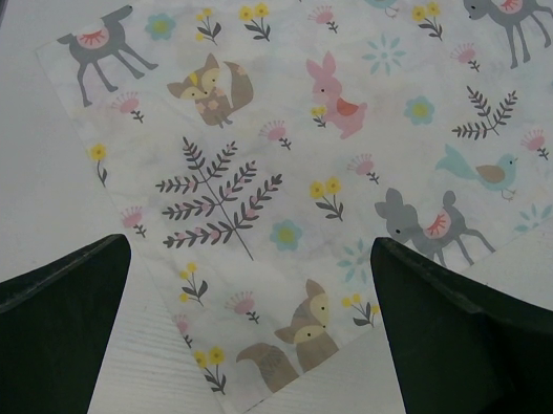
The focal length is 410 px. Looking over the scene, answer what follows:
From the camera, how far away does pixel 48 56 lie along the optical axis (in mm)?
344

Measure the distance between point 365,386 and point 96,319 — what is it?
0.277m

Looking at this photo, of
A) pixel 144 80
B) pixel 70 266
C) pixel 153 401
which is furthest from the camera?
pixel 144 80

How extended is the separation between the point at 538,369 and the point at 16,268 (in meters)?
0.365

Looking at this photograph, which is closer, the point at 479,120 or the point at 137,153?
the point at 137,153

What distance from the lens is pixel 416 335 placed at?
111 millimetres

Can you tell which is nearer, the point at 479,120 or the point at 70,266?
the point at 70,266

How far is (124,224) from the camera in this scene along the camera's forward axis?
0.334m

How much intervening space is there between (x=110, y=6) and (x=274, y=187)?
0.711 feet

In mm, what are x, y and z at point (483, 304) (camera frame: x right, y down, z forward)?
(43, 20, 86)

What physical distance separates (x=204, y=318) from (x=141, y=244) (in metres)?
0.079

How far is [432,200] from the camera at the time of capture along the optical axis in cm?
35.4

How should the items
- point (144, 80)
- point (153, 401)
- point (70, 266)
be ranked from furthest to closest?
point (144, 80) > point (153, 401) > point (70, 266)

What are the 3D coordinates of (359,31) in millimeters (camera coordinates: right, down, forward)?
(74, -157, 365)

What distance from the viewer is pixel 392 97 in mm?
360

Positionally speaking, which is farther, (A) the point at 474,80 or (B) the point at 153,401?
(A) the point at 474,80

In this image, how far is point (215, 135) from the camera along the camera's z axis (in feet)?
1.139

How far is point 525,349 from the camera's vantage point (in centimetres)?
6.6

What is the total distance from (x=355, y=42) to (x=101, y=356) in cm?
33.1

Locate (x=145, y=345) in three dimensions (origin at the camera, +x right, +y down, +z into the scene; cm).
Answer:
(-10.5, 11.1, 32.7)

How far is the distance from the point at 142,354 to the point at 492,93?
1.237 ft

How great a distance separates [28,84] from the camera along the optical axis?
0.341 meters

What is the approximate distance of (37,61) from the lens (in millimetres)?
343
